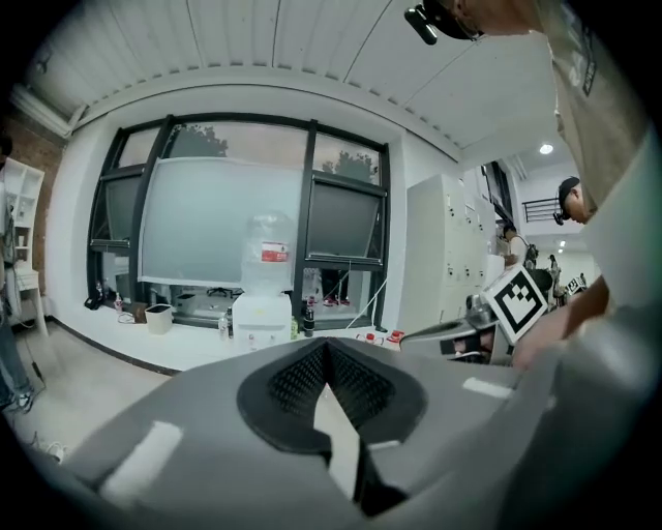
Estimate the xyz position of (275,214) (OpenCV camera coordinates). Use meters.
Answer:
(-0.273, -0.250, 0.790)

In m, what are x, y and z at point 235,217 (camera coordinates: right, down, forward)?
(-0.832, -0.398, 1.273)

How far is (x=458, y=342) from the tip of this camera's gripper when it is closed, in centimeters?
16.1

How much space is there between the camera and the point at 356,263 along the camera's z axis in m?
1.582

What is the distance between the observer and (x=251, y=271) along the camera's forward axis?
75.5cm

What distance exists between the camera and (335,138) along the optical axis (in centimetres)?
154.1

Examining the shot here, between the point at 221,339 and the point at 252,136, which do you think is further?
the point at 252,136

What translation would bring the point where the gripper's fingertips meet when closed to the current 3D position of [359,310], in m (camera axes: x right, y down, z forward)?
(0.403, 0.560, 1.786)

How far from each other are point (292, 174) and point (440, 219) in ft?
4.560

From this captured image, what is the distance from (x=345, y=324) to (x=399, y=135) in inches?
90.12

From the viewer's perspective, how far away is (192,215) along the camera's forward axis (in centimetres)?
114.3

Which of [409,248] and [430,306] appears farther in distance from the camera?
[409,248]

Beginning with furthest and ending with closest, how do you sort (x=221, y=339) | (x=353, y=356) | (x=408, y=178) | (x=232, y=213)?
(x=408, y=178)
(x=232, y=213)
(x=221, y=339)
(x=353, y=356)

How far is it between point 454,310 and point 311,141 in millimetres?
2098

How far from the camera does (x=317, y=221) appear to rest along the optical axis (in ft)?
4.916

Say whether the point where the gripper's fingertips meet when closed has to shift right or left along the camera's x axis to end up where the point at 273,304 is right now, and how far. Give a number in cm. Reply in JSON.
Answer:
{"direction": "left", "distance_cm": 27.9}

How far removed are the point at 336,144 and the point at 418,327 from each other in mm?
2070

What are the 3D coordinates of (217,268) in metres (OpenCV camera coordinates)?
(-0.987, 0.064, 1.243)

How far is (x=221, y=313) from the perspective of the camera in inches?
54.59

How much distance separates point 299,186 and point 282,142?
54.8 centimetres

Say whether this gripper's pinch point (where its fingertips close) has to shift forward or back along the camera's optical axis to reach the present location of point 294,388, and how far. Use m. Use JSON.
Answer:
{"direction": "back", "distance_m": 0.038}

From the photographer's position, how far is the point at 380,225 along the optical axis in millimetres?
1709

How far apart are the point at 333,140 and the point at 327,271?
60.26 inches

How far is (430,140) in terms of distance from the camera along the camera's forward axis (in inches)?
58.69

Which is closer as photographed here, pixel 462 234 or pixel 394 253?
pixel 462 234

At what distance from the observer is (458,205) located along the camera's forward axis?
1055mm

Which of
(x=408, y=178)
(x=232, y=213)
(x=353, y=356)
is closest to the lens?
(x=353, y=356)
